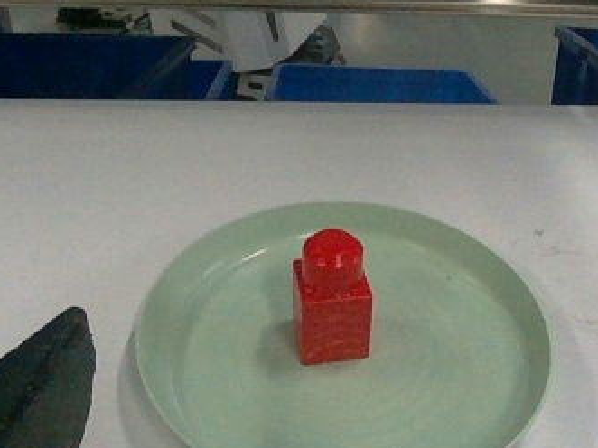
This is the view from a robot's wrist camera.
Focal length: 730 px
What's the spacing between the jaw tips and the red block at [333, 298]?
20.5 centimetres
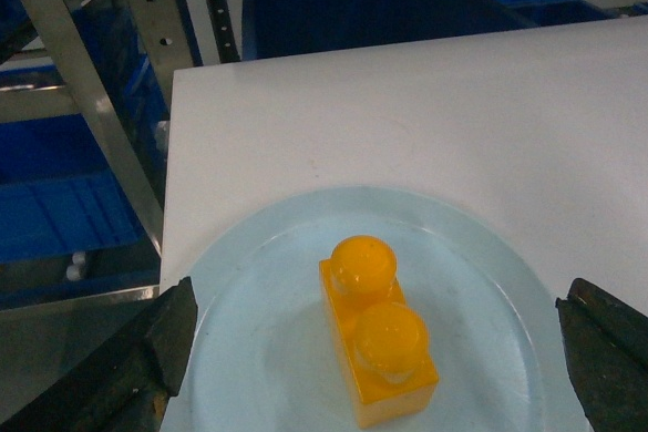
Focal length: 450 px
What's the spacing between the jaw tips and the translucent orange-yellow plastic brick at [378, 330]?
5.6 centimetres
